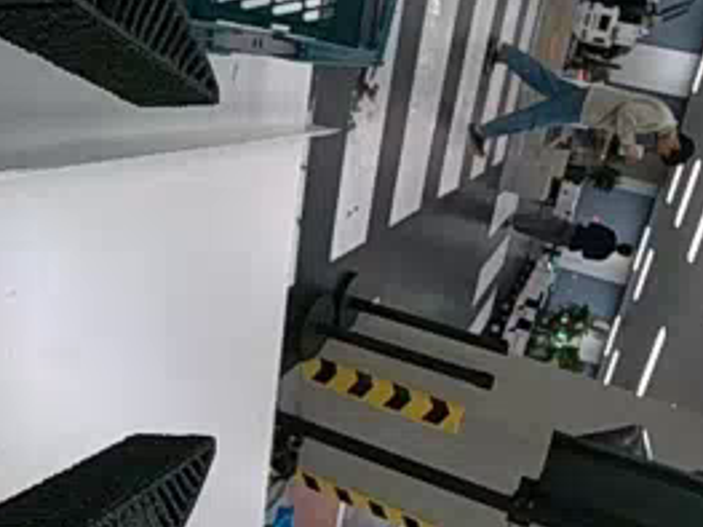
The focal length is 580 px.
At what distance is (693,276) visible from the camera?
23.918 feet

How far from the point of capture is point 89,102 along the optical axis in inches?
16.58

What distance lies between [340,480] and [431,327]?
0.89 m

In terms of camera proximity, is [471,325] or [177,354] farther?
[471,325]

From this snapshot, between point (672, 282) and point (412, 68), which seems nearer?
point (412, 68)

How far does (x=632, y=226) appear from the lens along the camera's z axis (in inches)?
572.00

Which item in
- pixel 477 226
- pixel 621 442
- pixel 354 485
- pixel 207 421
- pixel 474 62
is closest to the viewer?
pixel 207 421

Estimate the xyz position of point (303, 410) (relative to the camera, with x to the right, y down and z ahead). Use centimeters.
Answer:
(-22.7, 73.3, 293.3)

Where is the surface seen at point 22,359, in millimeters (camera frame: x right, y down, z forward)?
(-224, 67, 433)

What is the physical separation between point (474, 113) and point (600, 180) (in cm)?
1094.3

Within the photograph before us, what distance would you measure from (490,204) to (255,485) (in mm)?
5832

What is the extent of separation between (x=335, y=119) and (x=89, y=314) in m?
2.07

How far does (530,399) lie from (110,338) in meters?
2.61

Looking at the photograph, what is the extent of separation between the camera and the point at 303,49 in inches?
13.54

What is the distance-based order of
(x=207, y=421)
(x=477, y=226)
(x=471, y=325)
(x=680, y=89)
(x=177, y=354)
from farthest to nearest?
(x=680, y=89) > (x=471, y=325) > (x=477, y=226) > (x=207, y=421) > (x=177, y=354)

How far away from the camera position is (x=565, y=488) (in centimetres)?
168.5

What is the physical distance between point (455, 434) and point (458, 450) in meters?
0.07

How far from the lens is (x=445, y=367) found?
2.50 meters

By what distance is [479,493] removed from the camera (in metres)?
1.72

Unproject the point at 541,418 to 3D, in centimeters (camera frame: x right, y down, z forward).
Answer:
(90.3, 73.9, 264.7)

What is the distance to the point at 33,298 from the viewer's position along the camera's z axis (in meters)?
0.42

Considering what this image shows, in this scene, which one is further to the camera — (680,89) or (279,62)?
(680,89)

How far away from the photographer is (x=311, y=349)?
283.2 cm
